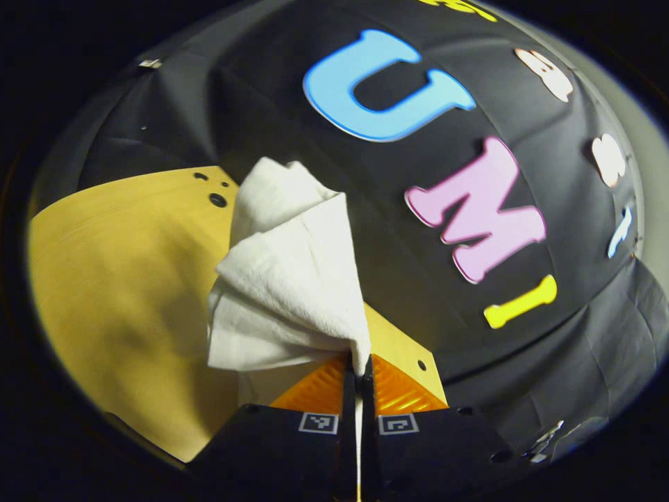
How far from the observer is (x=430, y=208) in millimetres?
454

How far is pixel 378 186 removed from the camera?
1.508 ft

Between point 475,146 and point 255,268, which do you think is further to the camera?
point 475,146

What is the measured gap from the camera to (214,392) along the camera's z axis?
194 millimetres

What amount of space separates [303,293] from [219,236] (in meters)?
0.389

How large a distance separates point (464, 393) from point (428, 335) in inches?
15.67

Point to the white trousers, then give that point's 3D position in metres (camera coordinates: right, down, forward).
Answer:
[288,279], at (-0.026, 0.018, 0.121)

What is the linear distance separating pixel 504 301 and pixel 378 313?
1.378ft

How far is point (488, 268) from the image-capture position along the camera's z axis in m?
0.492

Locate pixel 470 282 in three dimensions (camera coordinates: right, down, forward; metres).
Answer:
(0.375, 0.097, 0.529)

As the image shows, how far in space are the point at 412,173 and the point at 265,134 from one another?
36.4 cm

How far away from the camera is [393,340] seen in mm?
636

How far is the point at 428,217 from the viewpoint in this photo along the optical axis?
1.533ft

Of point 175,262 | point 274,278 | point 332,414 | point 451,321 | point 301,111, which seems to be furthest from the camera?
point 451,321

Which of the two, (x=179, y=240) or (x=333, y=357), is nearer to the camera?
(x=333, y=357)

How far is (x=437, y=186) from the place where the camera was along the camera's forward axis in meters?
0.421

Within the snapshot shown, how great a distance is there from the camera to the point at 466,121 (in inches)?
12.58

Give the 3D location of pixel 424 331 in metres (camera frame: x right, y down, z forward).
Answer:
(0.314, 0.327, 0.697)

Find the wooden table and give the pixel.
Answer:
(117, 279)
